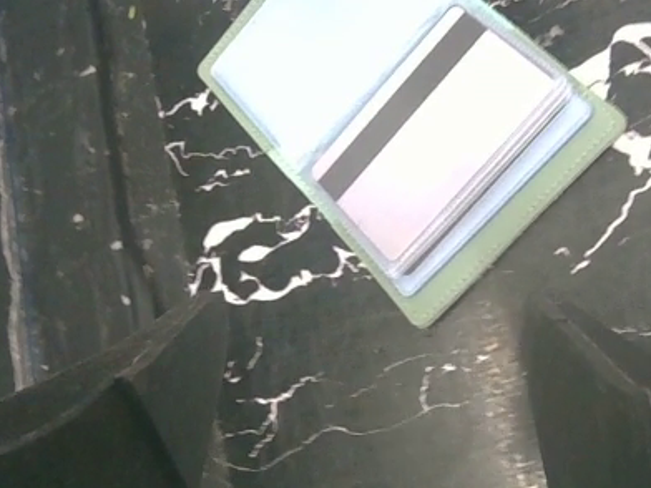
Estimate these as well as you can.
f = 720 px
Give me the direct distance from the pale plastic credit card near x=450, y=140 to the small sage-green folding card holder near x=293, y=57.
0.082 m

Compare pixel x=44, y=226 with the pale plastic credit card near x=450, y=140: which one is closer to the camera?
the pale plastic credit card near x=450, y=140

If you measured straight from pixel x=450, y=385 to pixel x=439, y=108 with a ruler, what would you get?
0.101 m

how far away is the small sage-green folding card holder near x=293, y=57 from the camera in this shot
0.297 m

